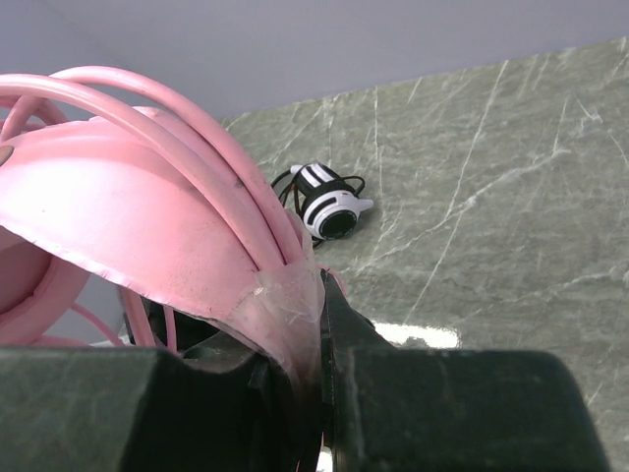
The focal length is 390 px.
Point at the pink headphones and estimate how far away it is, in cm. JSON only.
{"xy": [144, 199], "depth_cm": 8.4}
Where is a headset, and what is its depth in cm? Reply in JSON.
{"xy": [330, 208], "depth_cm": 60.8}
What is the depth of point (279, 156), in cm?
84.3
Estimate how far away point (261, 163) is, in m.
0.862
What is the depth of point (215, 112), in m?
1.001
